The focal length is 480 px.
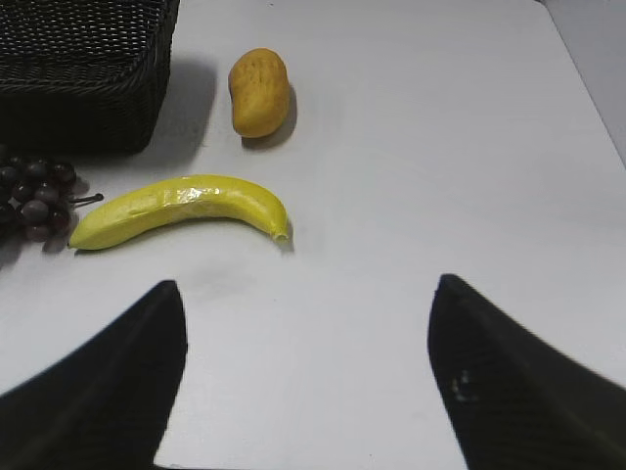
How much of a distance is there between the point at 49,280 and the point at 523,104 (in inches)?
17.42

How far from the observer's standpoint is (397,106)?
1.541 ft

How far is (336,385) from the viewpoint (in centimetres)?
31.0

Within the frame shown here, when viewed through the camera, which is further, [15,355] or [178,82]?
[178,82]

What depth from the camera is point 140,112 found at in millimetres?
409

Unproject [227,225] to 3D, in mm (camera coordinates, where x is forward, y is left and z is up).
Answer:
(393, 72, -7)

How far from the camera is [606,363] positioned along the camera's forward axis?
1.001 ft

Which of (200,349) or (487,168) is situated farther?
(487,168)

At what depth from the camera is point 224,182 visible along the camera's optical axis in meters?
0.376

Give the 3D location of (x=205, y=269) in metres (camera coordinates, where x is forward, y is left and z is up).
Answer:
(0.369, 0.084, -0.040)

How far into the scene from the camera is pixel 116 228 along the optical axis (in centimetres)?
37.1

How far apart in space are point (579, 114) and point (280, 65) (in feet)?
0.928

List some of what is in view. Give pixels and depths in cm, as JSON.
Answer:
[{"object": "banana", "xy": [180, 208], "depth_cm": 37.4}, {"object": "orange-yellow fruit", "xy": [258, 91], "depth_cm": 42.7}]

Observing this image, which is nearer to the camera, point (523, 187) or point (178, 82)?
point (523, 187)

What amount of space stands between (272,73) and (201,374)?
10.51 inches

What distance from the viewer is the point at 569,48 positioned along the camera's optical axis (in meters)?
0.514

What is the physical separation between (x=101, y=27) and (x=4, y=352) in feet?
1.121

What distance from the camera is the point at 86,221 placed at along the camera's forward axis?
37.5cm
